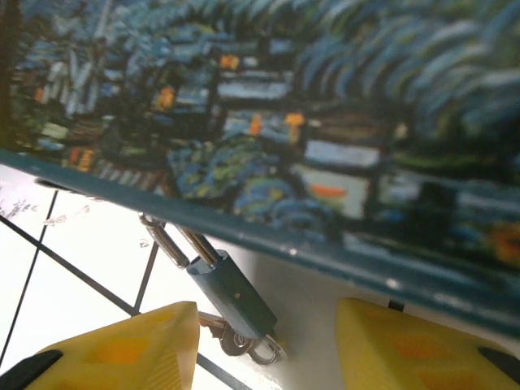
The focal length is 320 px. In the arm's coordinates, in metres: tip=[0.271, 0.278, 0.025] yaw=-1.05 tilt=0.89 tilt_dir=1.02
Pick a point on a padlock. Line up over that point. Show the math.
Padlock: at (233, 294)
Where the gripper would land: (266, 316)
Offset right in the image ≈ -0.003 m
Offset up in the image ≈ 0.006 m
Image right, in the arm's axes = (cos(yaw), sin(yaw)) = (cos(-1.05), sin(-1.05)) = (0.498, -0.867)
Image up, in the arm's axes = (-sin(yaw), cos(yaw)) = (0.867, 0.498)
Move = offset right × image right + offset up × image up = -0.003 × (0.498, -0.867) + 0.006 × (0.867, 0.498) = (0.004, 0.006) m
Target = tip + move = (0.271, 0.278) + (0.004, 0.006) = (0.275, 0.284) m
Length of the move = √(0.004² + 0.006²) = 0.007 m
Lined up before the move (within 0.02 m)? 0.007 < 0.02, so yes
